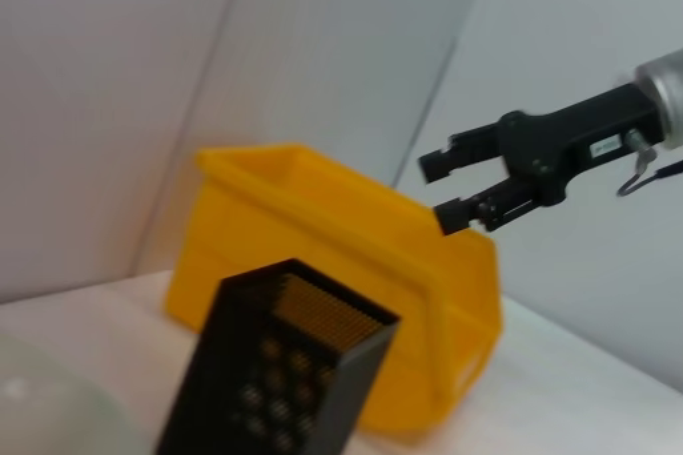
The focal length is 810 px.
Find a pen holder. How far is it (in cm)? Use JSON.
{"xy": [290, 347], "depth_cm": 36.7}
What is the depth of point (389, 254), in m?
0.482
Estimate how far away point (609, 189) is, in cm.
86.5
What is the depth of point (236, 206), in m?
0.521
